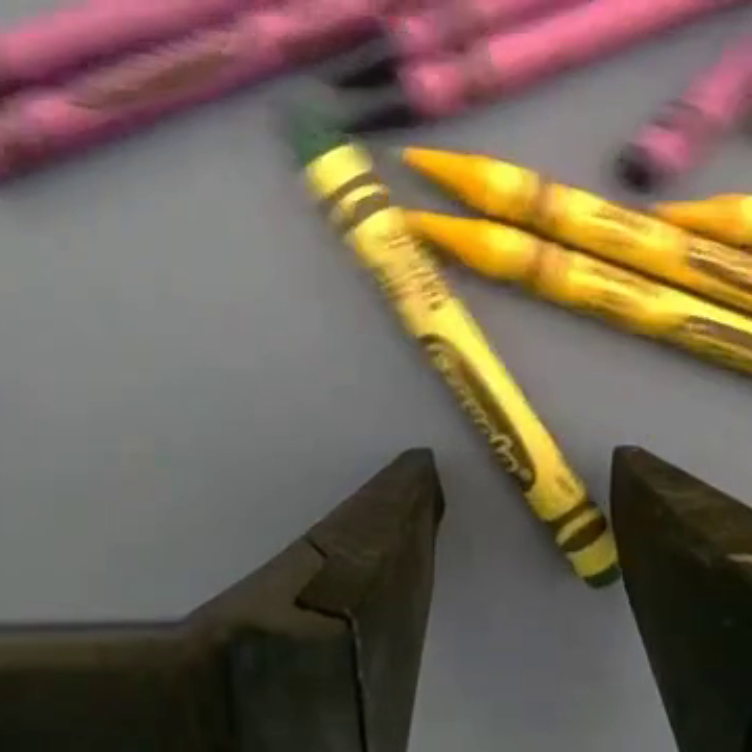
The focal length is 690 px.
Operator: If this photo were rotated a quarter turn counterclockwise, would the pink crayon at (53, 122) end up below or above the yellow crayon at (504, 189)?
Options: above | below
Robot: below
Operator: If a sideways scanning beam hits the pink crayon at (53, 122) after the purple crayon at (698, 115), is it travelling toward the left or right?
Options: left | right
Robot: left
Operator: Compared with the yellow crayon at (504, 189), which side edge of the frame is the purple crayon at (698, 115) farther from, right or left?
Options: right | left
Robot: left
